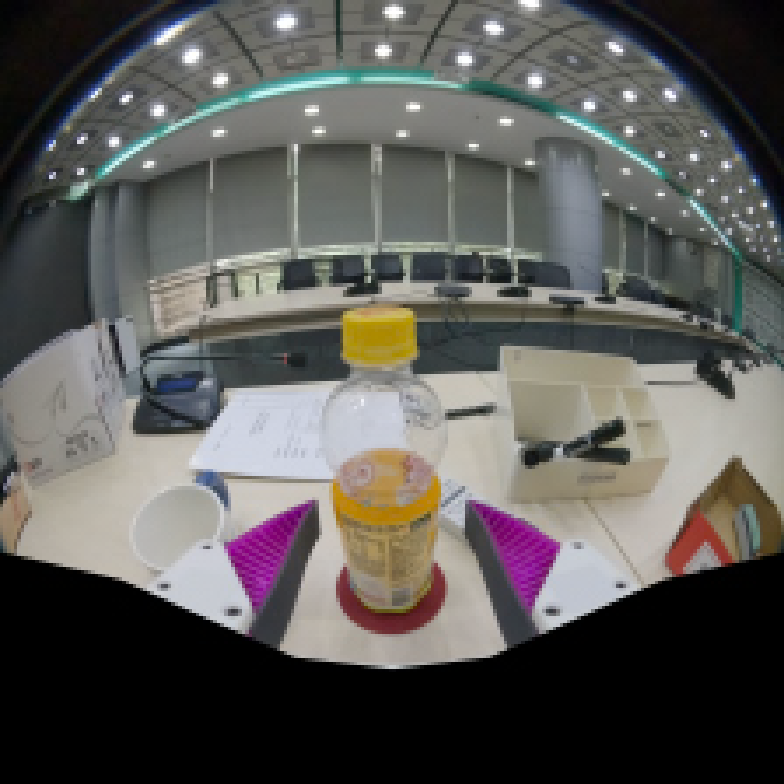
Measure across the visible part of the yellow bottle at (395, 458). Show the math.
Real span ~ 5.0 cm
Endpoints: (327, 458), (439, 458)
Span in the image = 439 - 327 = 112 px
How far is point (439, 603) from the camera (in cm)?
19.3
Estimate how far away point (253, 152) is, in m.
3.346
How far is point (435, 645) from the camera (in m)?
0.161
